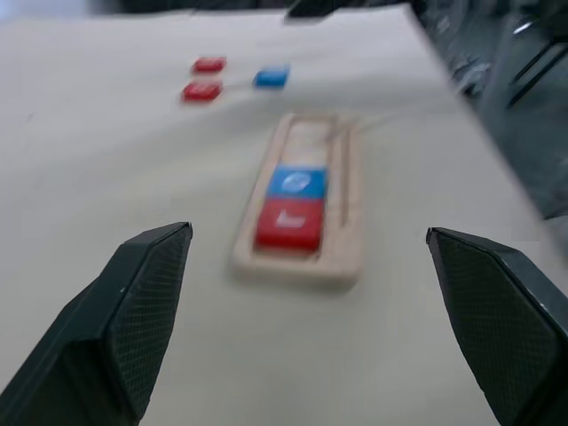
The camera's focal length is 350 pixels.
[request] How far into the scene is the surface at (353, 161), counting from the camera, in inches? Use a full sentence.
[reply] The camera sees the surface at (353, 161) at a depth of 8.4 in.
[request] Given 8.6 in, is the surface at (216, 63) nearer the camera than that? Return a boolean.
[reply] false
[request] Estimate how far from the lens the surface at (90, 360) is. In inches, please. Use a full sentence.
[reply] The surface at (90, 360) sits 2.2 in from the camera.
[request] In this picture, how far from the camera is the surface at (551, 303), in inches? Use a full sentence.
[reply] The camera is separated from the surface at (551, 303) by 2.4 in.
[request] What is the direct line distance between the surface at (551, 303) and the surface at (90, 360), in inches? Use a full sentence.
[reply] Taking depth into account, the surface at (551, 303) and the surface at (90, 360) are 3.1 in apart.
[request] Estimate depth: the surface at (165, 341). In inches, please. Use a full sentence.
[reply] The z-distance from the camera to the surface at (165, 341) is 3.1 in.
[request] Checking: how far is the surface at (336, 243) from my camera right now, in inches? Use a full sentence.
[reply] The camera is separated from the surface at (336, 243) by 6.2 in.
